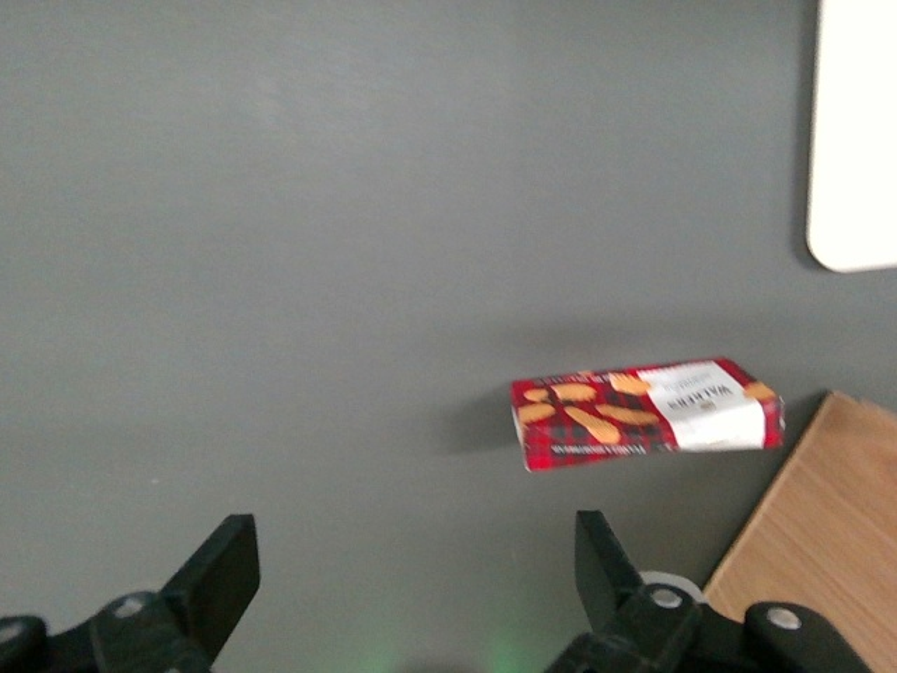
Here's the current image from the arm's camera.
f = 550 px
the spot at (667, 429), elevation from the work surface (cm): 10.1
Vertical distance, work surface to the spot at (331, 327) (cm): 0.0
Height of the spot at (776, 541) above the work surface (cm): 5.3
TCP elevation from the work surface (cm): 36.3
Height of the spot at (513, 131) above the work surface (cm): 0.0
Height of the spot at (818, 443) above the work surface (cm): 2.7
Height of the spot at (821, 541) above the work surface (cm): 9.3
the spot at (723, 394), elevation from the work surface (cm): 7.4
